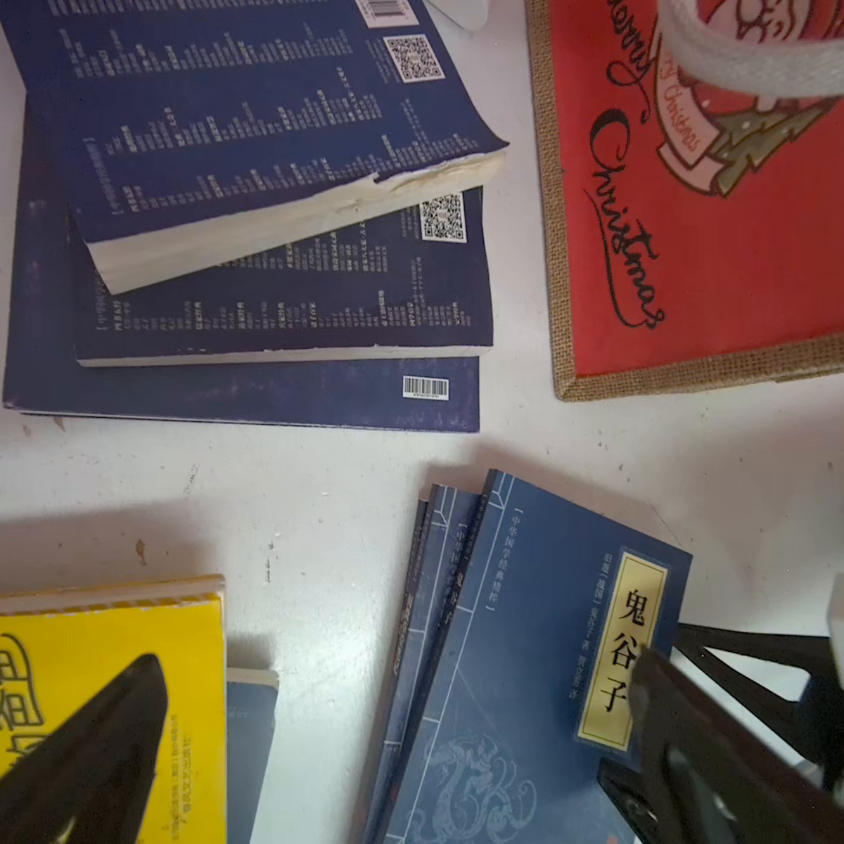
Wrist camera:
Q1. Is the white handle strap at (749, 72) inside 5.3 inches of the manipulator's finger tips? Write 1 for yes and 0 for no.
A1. 0

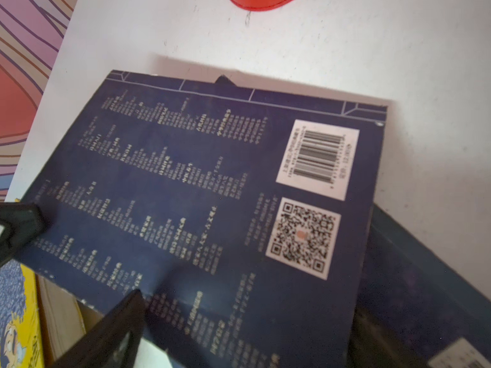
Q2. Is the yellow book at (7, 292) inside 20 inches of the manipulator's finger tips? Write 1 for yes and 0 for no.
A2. 1

